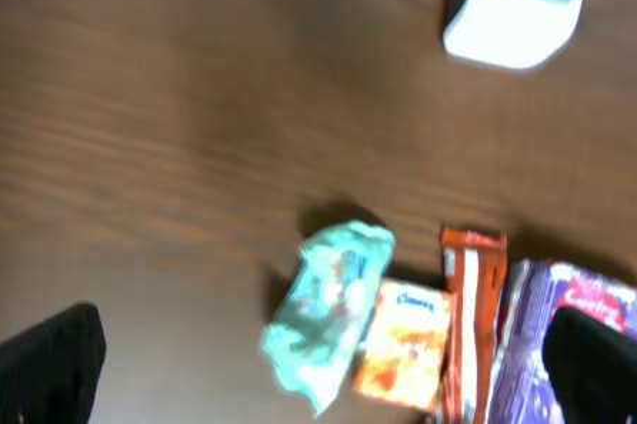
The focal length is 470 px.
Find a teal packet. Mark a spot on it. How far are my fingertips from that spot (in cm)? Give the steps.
Where the fingertips would meet: at (316, 332), depth ≈ 9.5 cm
Teal packet: at (314, 330), depth ≈ 27.6 cm
Forward = object depth − fingertip depth = 27.6 − 9.5 = 18.1 cm
Right of the fingertips ≈ -0.3 cm
Down from the fingertips ≈ 6.3 cm
Straight-line distance = √(forward² + right² + down²) = √(18.1² + (-0.3)² + 6.3²) = 19.2 cm
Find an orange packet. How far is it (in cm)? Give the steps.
Location: (397, 380)
Edge pixels: (368, 335), (443, 354)
Span in pixels = √((443 − 368)² + (354 − 335)²) = 77 px
True span ≈ 5.0 cm
Distance = focal length × true span ÷ span in pixels = 470 × 5.0 ÷ 77 = 30.5 cm
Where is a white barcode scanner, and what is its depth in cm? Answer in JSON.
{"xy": [514, 12], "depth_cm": 32.4}
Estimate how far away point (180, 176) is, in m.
0.31
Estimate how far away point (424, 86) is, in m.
0.37
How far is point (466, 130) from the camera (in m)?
0.37
